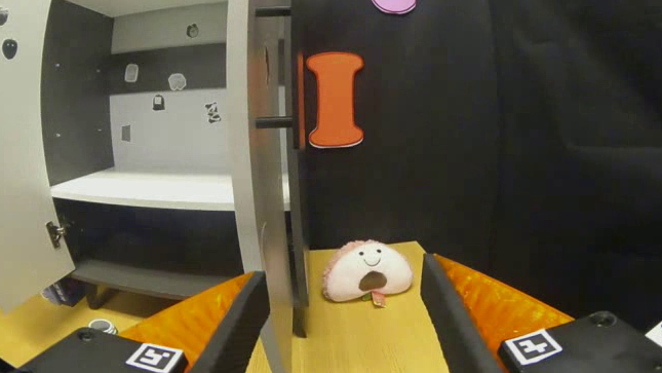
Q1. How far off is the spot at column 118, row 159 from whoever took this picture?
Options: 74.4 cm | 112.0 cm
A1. 74.4 cm

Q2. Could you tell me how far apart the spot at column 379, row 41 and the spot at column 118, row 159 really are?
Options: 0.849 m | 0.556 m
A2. 0.849 m

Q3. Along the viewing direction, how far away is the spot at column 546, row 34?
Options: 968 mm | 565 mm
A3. 565 mm

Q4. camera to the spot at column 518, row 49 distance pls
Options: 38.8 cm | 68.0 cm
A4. 68.0 cm

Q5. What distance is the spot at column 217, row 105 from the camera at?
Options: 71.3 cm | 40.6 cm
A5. 71.3 cm

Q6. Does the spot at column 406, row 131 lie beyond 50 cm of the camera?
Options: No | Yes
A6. Yes

